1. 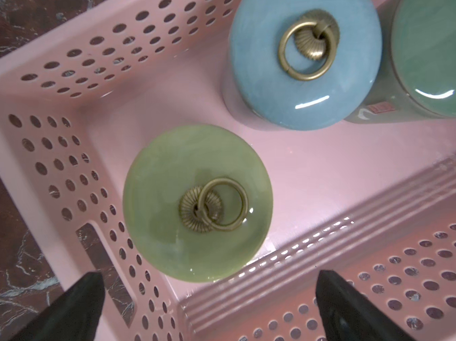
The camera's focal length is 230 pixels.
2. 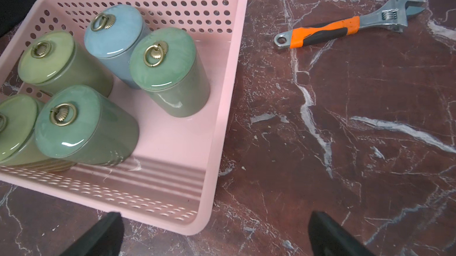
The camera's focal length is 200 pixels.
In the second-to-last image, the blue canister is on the right.
